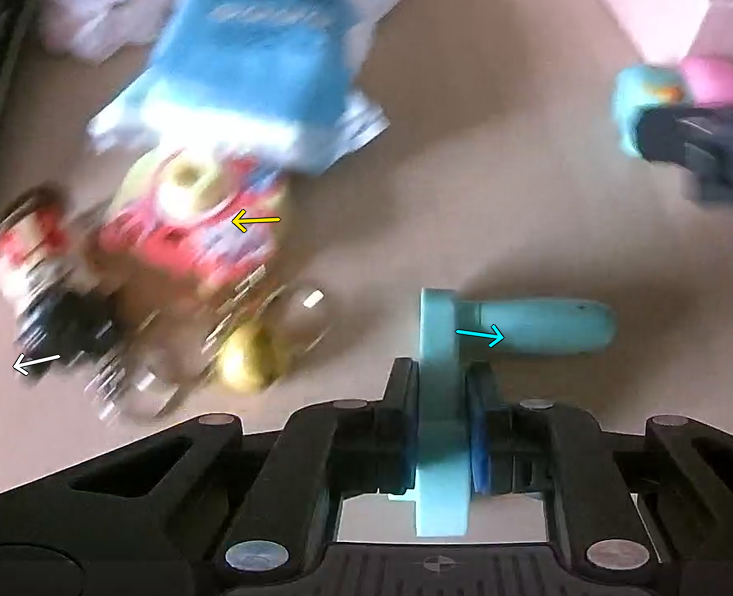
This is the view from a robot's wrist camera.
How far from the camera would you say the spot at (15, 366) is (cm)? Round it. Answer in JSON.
{"result_cm": 17}
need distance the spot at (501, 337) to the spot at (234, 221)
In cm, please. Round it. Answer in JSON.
{"result_cm": 8}
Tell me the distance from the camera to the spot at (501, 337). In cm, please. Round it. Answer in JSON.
{"result_cm": 16}
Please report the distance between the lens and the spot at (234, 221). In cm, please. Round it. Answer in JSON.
{"result_cm": 17}
